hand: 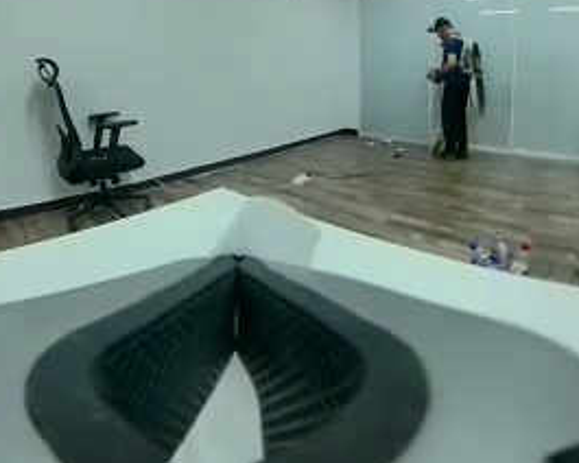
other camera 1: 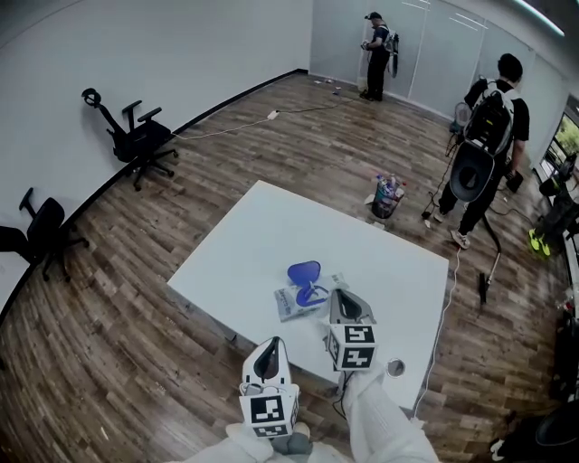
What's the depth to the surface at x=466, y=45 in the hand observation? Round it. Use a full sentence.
The distance between the camera and the surface at x=466, y=45 in the hand observation comes out to 3.3 m.
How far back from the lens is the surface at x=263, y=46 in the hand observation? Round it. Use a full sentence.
The camera is separated from the surface at x=263, y=46 in the hand observation by 3.1 m.
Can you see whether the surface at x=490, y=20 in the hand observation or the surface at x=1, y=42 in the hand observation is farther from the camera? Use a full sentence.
Of the surface at x=490, y=20 in the hand observation and the surface at x=1, y=42 in the hand observation, the one with the larger depth is the surface at x=490, y=20 in the hand observation.
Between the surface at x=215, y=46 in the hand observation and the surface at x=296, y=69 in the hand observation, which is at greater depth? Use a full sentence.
Of the surface at x=215, y=46 in the hand observation and the surface at x=296, y=69 in the hand observation, the camera is farther from the surface at x=296, y=69 in the hand observation.
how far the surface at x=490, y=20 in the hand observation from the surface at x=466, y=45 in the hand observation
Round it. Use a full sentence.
The surface at x=466, y=45 in the hand observation lies at a distance from the surface at x=490, y=20 in the hand observation of about 0.5 m.
